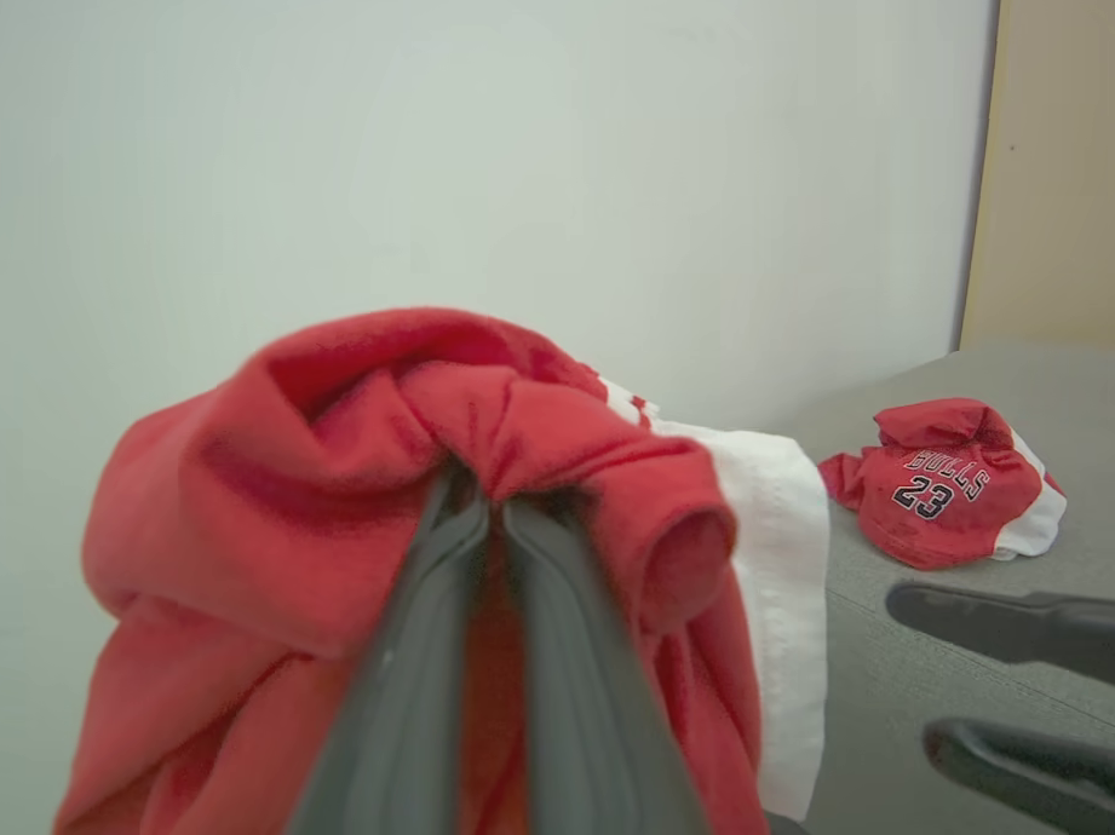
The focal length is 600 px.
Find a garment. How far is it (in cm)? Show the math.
Position in the image: (953, 494)
Edges: (883, 550), (1018, 434)
Apparent span = sqrt((1018 - 883)^2 + (550 - 434)^2) = 178 px
True span: about 13.7 cm
Depth = focal length * true span / apparent span = 600 * 13.7 / 178 = 46.2 cm
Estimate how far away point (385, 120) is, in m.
0.519
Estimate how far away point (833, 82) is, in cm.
88.3
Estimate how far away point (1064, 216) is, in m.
1.039
